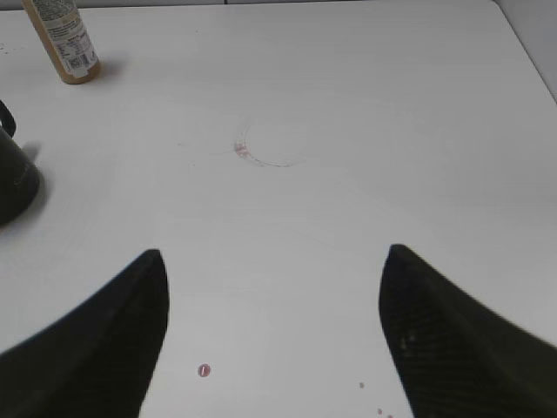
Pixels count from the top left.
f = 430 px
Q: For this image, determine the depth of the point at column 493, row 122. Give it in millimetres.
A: ~459 mm.
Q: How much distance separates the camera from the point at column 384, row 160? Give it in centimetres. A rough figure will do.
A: ~43 cm.
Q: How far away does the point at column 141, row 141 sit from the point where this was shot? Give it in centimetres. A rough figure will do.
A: ~46 cm.
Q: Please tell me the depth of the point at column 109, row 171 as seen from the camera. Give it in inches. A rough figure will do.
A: ~17 in.
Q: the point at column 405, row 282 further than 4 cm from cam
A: Yes.
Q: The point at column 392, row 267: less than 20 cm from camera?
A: Yes.
